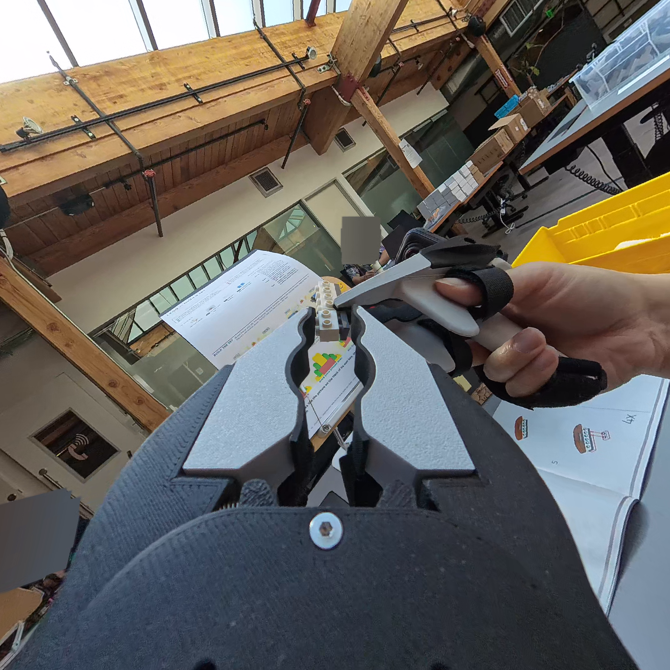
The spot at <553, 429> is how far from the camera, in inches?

14.0 in

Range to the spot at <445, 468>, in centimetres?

6.4 cm

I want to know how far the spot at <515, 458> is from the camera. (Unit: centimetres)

6.6 cm

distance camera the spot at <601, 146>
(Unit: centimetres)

309.7 cm

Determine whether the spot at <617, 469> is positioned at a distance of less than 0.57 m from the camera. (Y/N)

Y

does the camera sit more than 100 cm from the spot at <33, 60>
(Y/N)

Y

